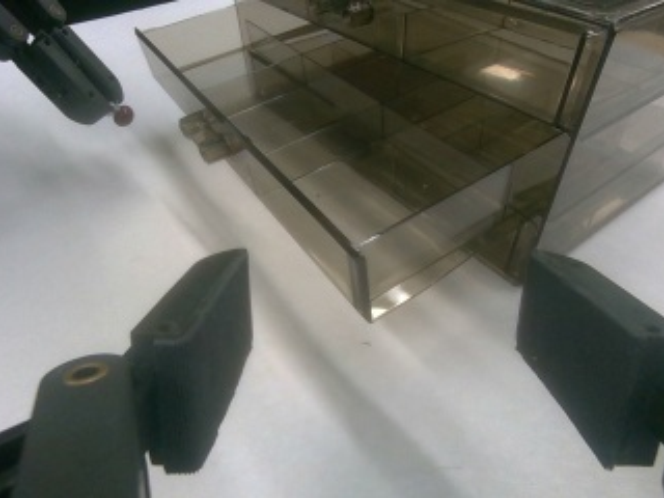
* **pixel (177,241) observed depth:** 221mm
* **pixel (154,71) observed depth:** 271mm
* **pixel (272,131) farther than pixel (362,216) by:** 59mm
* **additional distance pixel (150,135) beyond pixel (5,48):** 90mm
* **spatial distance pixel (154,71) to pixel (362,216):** 157mm
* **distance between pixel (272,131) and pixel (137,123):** 96mm
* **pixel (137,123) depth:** 306mm
